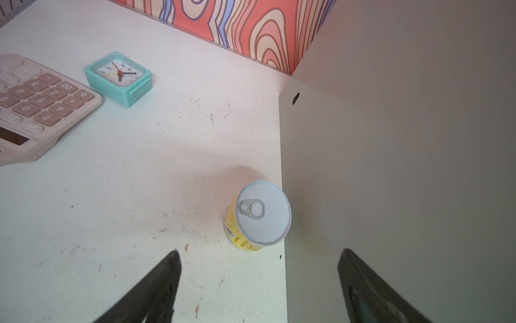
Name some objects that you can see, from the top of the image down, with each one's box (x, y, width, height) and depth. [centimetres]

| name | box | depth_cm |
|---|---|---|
| teal alarm clock | [84, 51, 68, 56] | 26.6 |
| yellow tin can | [224, 180, 67, 71] | 21.6 |

